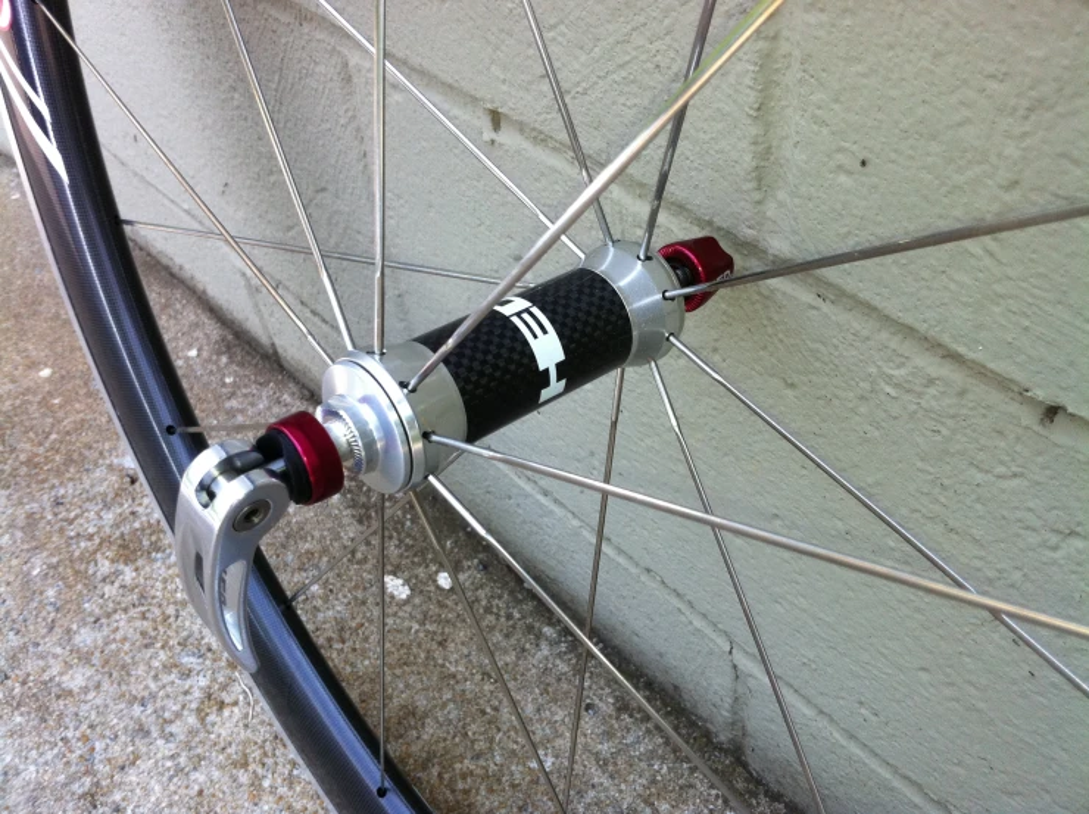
Between the red anodized nut at (314, 454) and the point at (854, 128), what's the distance, in m? -> 0.162 metres
Is the spoke at (593, 586) less than 1 metre out from the lens? Yes or no? -> yes
Tell me the distance from the viewpoint to the red anodized nut at (314, 454). Answer in m. -> 0.356 metres
the depth at the silver skewer lever, in m? -> 0.349 metres
I need the actual distance from the spoke at (593, 586) to the silver skewer lever at (227, 538), not the on-screen one. Answer in m. -> 0.171 metres
Depth estimate for the point at (183, 698), please. Answer in m. -> 0.636 metres
Guess how far the point at (452, 354) is from the lens. Answer in m. -> 0.371 metres
